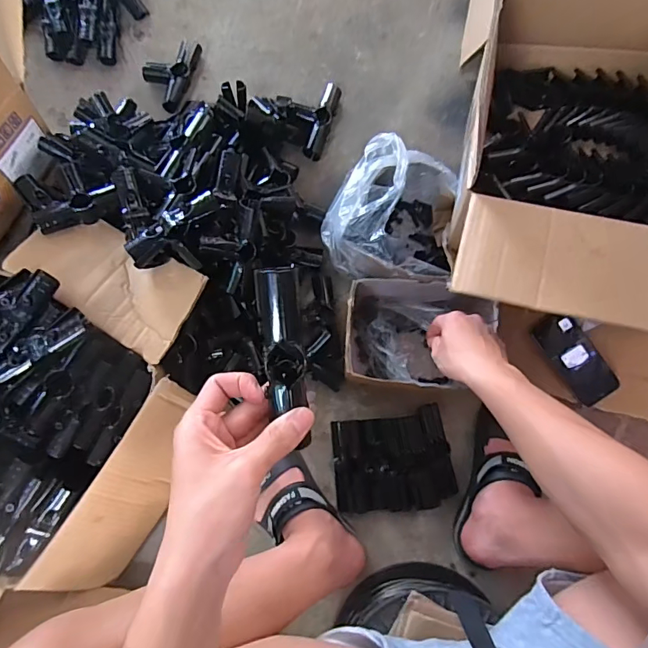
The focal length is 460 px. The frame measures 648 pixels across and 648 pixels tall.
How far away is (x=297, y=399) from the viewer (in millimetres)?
323

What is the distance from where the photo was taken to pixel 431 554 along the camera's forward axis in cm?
67.6

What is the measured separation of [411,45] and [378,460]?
0.760 meters

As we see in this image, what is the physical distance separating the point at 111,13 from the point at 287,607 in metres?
1.021

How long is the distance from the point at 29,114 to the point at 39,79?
0.177m

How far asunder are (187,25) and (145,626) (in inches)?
38.74

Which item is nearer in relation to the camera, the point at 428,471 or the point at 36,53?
the point at 428,471

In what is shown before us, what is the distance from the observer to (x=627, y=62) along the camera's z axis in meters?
0.677

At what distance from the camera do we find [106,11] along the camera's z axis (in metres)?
0.828

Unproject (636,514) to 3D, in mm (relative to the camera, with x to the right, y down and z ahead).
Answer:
(235, 144, 359)

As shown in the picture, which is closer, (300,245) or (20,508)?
(20,508)

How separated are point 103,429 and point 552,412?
0.509 m

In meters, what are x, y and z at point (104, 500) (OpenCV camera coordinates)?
(-0.279, 0.224, 0.563)

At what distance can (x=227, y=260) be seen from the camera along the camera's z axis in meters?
0.620

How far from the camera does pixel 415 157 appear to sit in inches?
27.82

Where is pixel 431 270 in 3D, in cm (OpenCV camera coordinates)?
(15.2, -7.6, 66.2)

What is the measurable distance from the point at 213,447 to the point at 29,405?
1.237 ft

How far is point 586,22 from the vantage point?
65.2cm

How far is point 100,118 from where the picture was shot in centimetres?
68.7

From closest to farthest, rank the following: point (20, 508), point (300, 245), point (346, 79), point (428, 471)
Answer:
point (20, 508) < point (428, 471) < point (300, 245) < point (346, 79)

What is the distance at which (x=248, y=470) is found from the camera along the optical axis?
28.9 cm

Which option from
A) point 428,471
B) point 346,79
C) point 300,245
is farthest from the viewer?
point 346,79

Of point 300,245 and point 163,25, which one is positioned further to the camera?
point 163,25
